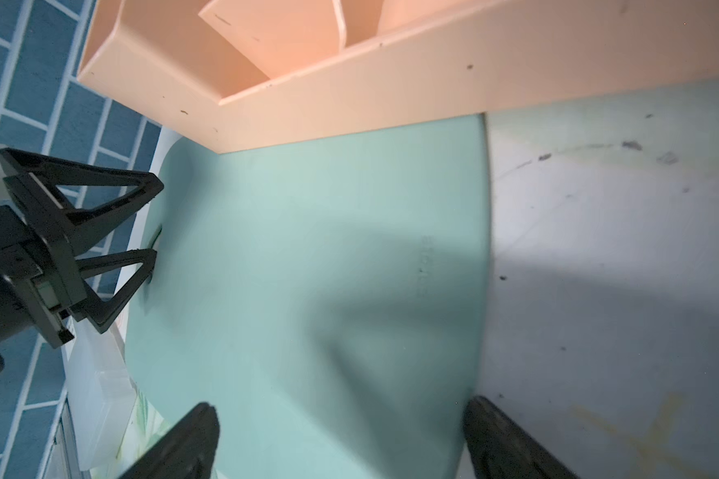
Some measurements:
<question>how far left right up down to get on the green cutting board at column 309, row 310
Use a full sentence.</question>
<answer>Relative to where the gripper currently aims, the green cutting board at column 309, row 310 lies 11 millimeters to the left and 0 millimeters up.</answer>
<question>How far is the green cutting board at column 309, row 310 beyond where the jaws currently end, along the gripper axis? Use a full sentence.</question>
<answer>Projected onto the approach axis, the distance from the fingertips to the green cutting board at column 309, row 310 comes to 48 millimeters.</answer>
